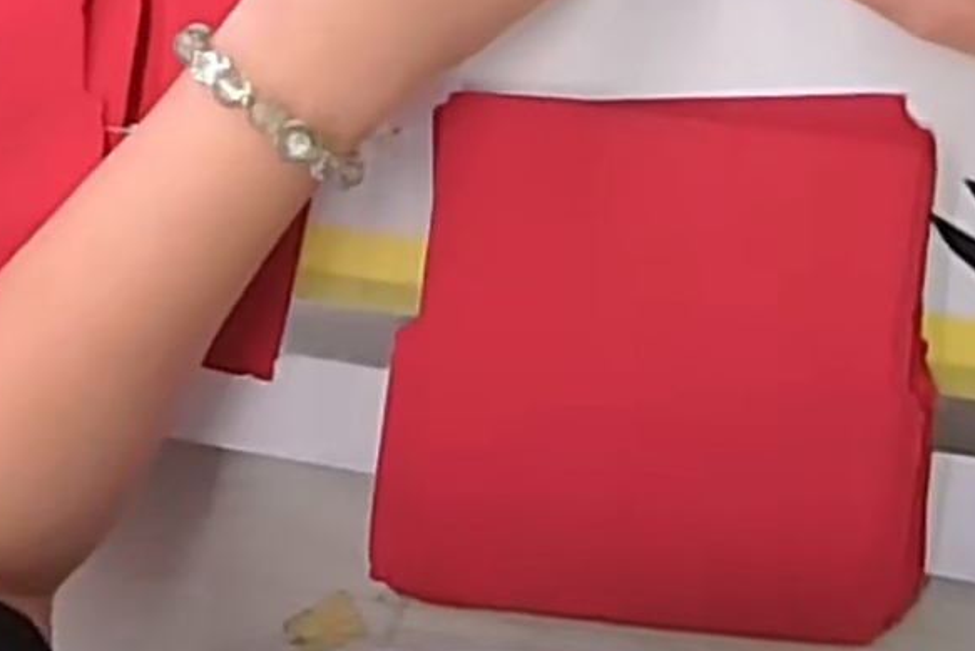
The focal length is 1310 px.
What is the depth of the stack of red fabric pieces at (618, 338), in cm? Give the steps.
Endpoints: (385, 391), (931, 391)
Real span: about 16.5 cm
Apparent span = 931 - 385 = 546 px
Distance from the camera = focal length * real span / apparent span = 1310 * 16.5 / 546 = 39.6 cm
